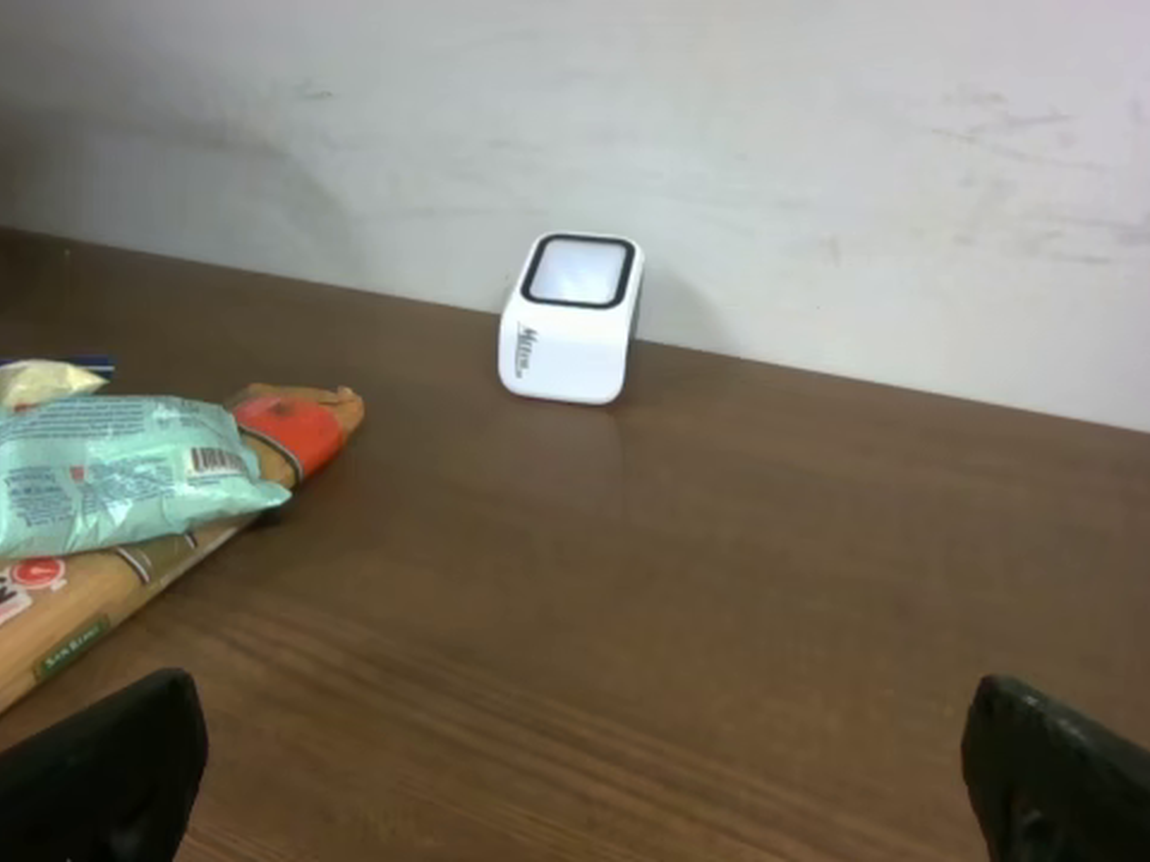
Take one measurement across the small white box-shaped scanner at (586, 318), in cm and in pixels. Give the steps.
Actual size ~ 8.9 cm
Edge pixels: (506, 306), (631, 326)
Size in the image = sqrt((631 - 506)**2 + (326 - 306)**2) = 127 px
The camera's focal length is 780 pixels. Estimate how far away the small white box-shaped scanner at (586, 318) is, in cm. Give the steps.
Distance = focal length * actual size / size in the image = 780 * 8.9 / 127 = 54.7 cm
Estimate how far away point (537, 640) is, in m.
0.346
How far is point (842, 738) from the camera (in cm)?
30.4
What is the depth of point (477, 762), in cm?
28.9
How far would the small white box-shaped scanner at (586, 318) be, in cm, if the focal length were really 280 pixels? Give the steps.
Distance = focal length * actual size / size in the image = 280 * 8.9 / 127 = 19.6 cm
